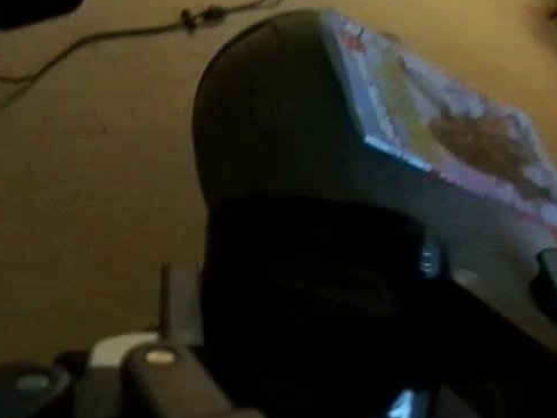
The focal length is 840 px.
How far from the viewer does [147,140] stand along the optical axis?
1591mm

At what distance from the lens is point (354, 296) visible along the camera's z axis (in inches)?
6.01

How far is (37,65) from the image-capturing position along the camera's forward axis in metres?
1.548

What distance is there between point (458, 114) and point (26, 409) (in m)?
0.603

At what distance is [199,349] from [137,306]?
1.233 metres

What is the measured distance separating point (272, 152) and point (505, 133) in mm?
207

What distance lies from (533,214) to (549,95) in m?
2.417

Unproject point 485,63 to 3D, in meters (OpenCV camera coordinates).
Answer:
(0.658, -0.471, 2.802)

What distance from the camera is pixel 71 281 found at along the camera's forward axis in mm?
1292

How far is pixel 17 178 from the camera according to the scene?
1.358 meters

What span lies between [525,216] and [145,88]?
117.7 centimetres

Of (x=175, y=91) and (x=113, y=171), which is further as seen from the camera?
(x=175, y=91)

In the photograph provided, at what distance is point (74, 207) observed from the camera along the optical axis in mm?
1388

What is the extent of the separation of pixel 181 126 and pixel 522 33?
188.3 centimetres

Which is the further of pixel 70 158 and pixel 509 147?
pixel 70 158

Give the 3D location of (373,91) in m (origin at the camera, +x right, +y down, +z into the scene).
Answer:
(0.066, -0.084, 0.609)

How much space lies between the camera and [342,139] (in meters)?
0.597

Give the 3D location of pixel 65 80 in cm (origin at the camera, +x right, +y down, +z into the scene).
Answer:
(-41.0, -24.7, 156.5)

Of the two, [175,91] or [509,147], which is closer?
[509,147]

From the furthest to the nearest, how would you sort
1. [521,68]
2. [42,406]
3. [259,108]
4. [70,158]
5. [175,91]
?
[521,68]
[175,91]
[70,158]
[259,108]
[42,406]

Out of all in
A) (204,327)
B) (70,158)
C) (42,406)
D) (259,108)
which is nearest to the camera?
(42,406)

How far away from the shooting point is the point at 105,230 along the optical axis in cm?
139.3

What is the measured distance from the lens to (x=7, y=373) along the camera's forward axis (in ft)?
0.377
